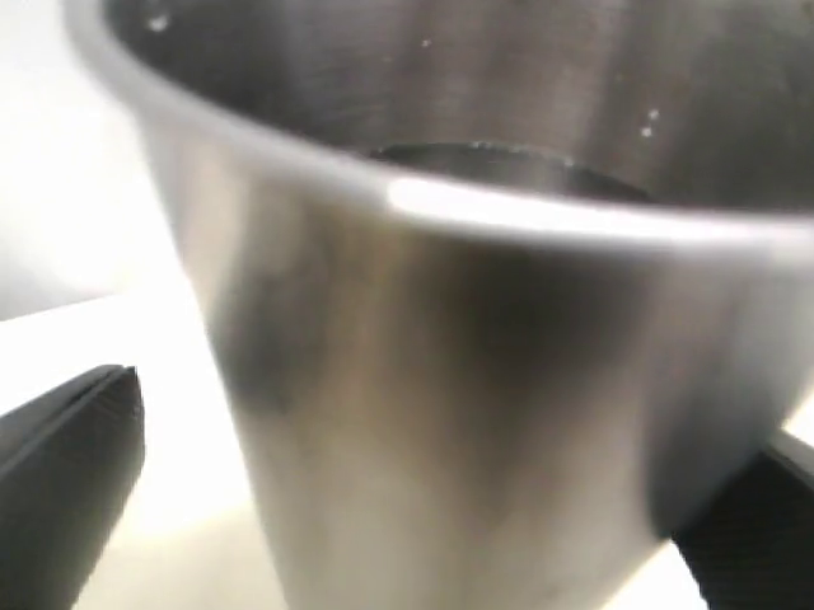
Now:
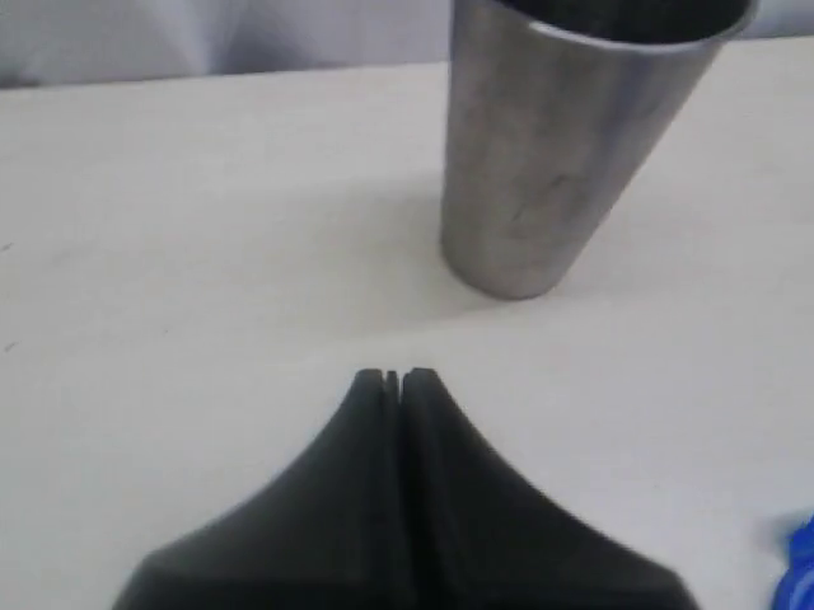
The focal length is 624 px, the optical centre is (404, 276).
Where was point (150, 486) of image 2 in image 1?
out of view
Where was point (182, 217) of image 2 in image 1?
out of view
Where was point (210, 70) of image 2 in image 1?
out of view
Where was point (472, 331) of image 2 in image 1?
out of view
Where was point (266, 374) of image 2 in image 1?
out of view
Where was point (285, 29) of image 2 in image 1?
out of view
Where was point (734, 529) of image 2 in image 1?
out of view
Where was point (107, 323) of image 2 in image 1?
out of view
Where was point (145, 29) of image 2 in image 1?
out of view
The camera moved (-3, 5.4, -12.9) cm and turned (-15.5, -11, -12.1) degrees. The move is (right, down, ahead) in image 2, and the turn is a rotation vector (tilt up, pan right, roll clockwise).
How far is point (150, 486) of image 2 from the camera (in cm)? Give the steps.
In image 1: out of view, so can't triangulate
Depth by eye ~ 23.0 cm
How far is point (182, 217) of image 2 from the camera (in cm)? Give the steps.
In image 1: out of view, so can't triangulate
Depth by eye ~ 29.8 cm
